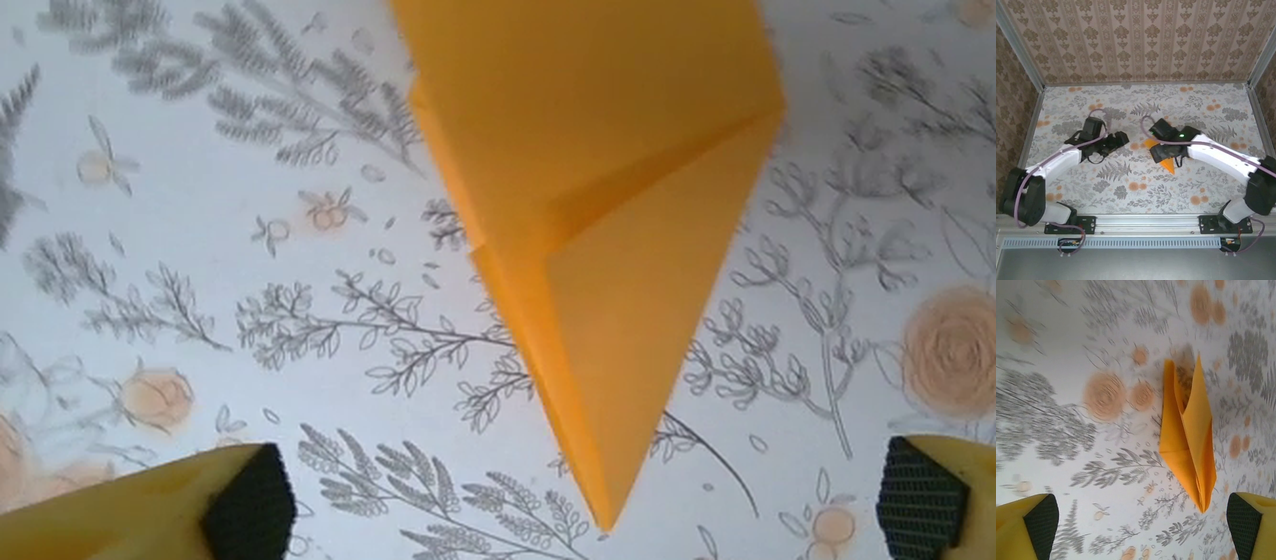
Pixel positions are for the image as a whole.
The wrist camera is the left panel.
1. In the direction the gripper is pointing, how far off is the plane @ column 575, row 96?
~12.0cm
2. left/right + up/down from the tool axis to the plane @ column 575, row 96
0.2cm to the left / 1.1cm up
